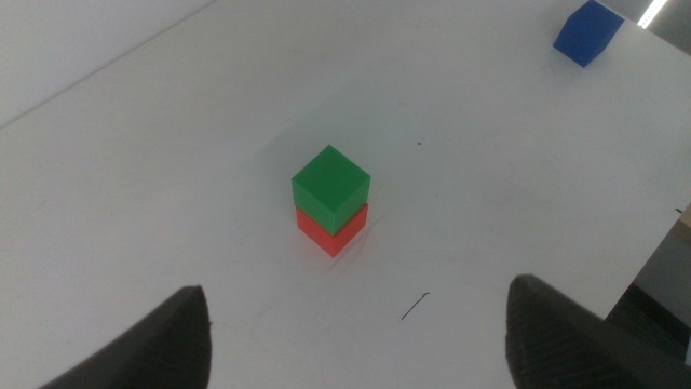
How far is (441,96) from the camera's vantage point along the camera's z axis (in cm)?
61.2

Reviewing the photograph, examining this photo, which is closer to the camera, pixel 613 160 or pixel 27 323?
pixel 27 323

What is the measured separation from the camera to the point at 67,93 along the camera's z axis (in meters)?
0.608

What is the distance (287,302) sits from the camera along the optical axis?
47.9cm

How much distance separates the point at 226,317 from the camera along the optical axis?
1.545 feet

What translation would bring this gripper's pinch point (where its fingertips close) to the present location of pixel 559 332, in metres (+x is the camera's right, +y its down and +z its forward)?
(0.036, -0.005, -0.027)

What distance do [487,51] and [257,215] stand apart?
0.372 m

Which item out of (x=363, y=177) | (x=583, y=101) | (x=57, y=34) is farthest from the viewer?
(x=583, y=101)

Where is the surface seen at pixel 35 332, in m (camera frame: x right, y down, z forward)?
(-0.292, 0.130, 0.462)

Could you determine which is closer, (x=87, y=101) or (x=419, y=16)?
(x=87, y=101)

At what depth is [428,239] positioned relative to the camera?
1.679 feet

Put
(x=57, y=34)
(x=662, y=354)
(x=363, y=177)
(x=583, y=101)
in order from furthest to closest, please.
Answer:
(x=583, y=101) > (x=57, y=34) > (x=363, y=177) > (x=662, y=354)

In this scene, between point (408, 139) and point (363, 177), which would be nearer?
point (363, 177)

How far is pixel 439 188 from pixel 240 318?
25.1 centimetres

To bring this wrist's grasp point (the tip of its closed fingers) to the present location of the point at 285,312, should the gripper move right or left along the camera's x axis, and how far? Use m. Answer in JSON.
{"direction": "left", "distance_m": 0.061}

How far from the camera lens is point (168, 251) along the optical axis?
0.507 meters

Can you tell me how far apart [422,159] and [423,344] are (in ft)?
0.686

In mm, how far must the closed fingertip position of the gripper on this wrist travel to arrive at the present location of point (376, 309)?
365

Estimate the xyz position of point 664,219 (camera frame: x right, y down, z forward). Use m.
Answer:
(0.339, 0.027, 0.522)

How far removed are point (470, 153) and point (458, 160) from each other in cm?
1.7

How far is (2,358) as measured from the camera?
0.449 m

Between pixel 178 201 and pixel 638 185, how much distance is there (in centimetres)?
50.6

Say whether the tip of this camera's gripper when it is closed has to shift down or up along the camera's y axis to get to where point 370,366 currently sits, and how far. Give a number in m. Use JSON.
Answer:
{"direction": "down", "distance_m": 0.127}

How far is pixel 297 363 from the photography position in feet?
1.476

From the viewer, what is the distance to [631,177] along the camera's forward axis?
0.545 m

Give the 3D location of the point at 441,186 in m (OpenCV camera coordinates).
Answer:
(0.107, -0.009, 0.544)

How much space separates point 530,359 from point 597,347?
0.084ft
